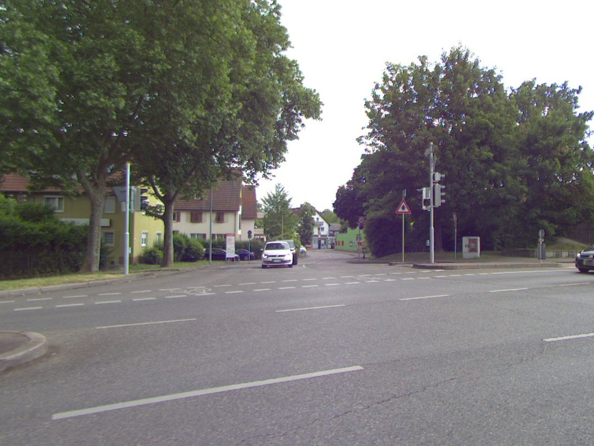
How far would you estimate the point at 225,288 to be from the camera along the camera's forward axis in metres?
11.5

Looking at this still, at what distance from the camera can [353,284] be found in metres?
11.8

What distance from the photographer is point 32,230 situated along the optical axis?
95.4 ft

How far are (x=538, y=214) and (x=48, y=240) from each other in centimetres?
3339

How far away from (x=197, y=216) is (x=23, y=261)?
33401 mm

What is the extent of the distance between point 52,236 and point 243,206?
49.1 metres

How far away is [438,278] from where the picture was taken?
42.7ft

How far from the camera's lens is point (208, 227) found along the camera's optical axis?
63435 millimetres

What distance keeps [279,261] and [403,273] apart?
35.2 ft

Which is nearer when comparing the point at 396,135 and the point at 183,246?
the point at 396,135

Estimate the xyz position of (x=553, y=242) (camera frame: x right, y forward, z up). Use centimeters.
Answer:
(1798, 3014, -134)

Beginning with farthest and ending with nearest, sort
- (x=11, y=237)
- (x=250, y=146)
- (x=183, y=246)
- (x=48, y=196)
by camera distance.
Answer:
(x=183, y=246)
(x=48, y=196)
(x=11, y=237)
(x=250, y=146)

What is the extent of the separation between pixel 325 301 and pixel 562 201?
93.9 ft

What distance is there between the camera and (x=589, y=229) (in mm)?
29834

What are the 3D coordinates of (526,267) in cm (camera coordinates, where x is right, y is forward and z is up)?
(892, 1679, -165)

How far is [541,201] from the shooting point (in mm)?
31905

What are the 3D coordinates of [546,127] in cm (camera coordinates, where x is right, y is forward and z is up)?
(1733, 2992, 640)

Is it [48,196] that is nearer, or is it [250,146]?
[250,146]

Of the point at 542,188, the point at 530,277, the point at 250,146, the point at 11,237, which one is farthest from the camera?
the point at 542,188

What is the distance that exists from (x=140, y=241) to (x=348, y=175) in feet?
98.4

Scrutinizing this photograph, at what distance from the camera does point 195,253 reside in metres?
48.0

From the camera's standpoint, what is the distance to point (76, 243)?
32251 mm

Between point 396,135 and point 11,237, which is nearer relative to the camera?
point 11,237
